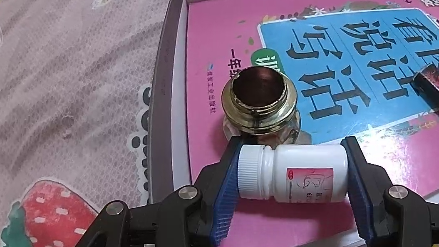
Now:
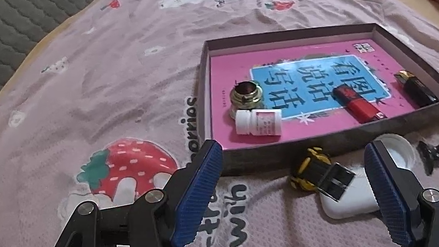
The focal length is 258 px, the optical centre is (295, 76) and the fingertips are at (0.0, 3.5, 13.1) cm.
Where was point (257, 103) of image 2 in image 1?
[285, 122]
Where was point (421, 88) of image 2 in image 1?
out of view
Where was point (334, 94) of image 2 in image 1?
[416, 84]
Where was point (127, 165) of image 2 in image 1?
[52, 246]
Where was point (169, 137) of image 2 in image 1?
[112, 183]
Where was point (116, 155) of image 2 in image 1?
[34, 224]
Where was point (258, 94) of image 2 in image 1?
[286, 104]
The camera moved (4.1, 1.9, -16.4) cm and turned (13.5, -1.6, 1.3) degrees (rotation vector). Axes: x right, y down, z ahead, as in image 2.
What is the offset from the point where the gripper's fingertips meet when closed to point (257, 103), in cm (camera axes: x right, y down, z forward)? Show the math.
In image 1: (285, 122)
Lens distortion: small
With the camera's turn undone = (285, 122) rotated by (-13.5, 1.6, -1.3) degrees = (294, 189)
Parallax in y = 189 - 103 = 86 px
Pixels from centre = 189 - 76 = 113 px
Depth = (focal length · move down - pixels from centre · move ahead) / parallax = (258 · 1.9 - 113 · (-16.4)) / 86 = (490.2 - (-1853.2)) / 86 = 2343.4 / 86 = 27.2 cm
Right of the camera = (x - centre x) · depth / focal length = (257 - 295) · 27.2 / 258 = -4.0 cm
Down from the camera = (y - centre y) · depth / focal length = (103 - 76) · 27.2 / 258 = 2.8 cm
From the fingertips = (right, down, depth) - fingertips = (-4.0, 2.8, 27.2) - (0.0, 3.5, 13.1) = (-4.0, -0.7, 14.1) cm
Between the fingers? no
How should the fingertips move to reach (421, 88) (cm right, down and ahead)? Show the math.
In image 1: out of view, so can't triangulate
Depth by eye ≈ 30.0 cm
Right of the camera ≈ 16.0 cm
Down from the camera ≈ 1.5 cm
From the fingertips = (right, down, depth) - fingertips = (16.0, 1.5, 30.0) - (0.0, 3.5, 13.1) = (16.0, -2.0, 16.9) cm
Between the fingers? no
